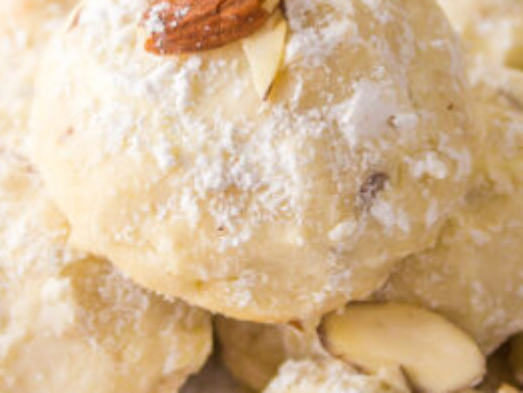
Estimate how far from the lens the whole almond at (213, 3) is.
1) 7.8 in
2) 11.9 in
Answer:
1)
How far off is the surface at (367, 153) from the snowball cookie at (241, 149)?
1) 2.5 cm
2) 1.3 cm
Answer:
2)
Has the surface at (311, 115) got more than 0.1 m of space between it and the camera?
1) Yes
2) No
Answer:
1)
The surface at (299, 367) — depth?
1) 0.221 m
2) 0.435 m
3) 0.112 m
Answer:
1)
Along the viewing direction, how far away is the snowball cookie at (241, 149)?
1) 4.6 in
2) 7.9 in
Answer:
2)
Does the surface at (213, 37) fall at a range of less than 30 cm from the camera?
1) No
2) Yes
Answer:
2)
